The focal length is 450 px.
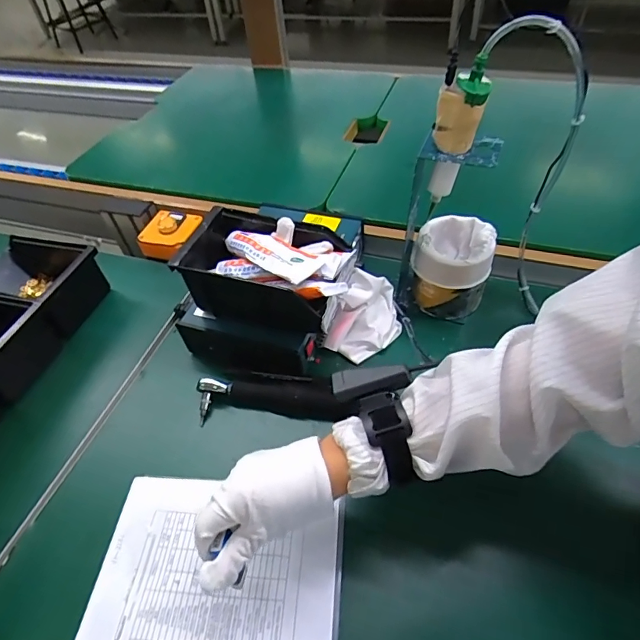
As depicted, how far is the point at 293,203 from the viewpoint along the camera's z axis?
4.469ft

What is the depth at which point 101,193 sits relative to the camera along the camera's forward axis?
767 millimetres

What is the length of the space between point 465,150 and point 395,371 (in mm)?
215

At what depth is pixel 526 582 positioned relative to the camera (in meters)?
0.377

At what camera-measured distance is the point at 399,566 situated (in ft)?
1.288

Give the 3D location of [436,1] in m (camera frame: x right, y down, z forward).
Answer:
(0.498, -1.359, 1.931)

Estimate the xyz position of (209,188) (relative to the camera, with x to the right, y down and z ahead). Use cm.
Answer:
(-33.3, -39.4, 136.0)

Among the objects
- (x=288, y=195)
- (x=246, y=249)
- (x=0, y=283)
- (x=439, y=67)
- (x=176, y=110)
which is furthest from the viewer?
(x=439, y=67)

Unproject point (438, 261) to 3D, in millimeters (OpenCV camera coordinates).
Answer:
(130, -65, 498)

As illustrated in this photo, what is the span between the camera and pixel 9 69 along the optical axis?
126.1 cm

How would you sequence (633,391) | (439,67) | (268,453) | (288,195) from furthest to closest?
1. (439,67)
2. (288,195)
3. (268,453)
4. (633,391)

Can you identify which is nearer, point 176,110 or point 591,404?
point 591,404

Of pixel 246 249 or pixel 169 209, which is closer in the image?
pixel 246 249

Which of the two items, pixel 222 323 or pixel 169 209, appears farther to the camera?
pixel 169 209

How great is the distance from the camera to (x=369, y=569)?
0.391 metres

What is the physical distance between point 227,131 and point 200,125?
0.240ft

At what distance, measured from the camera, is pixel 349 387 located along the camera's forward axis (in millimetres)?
398

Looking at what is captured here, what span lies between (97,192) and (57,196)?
0.105 m

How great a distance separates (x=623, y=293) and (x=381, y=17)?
8.144 ft

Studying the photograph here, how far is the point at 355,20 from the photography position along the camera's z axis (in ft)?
7.977

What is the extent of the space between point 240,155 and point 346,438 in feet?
3.539

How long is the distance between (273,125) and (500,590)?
3.563 feet

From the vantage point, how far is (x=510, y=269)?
581 millimetres
